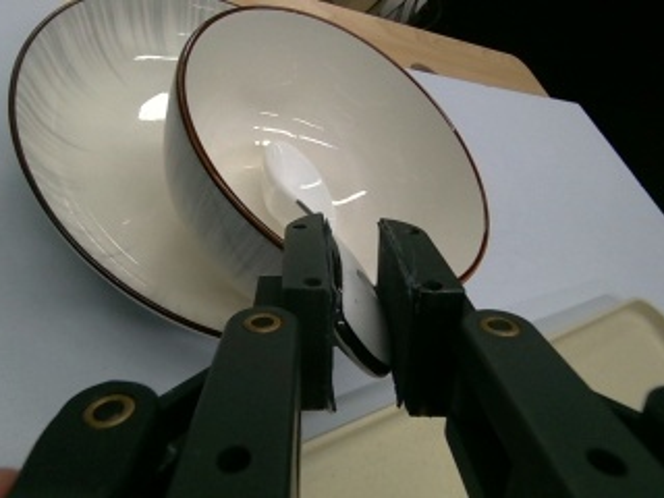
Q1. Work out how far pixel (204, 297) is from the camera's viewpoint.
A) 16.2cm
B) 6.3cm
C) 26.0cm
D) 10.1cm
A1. A

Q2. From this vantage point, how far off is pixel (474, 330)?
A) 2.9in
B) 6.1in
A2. A

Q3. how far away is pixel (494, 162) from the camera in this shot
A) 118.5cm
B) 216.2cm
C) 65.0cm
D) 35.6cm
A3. D

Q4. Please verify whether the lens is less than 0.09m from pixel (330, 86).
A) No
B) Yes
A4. A

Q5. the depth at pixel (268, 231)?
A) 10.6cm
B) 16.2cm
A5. A

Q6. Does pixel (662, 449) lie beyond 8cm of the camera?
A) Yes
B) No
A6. B

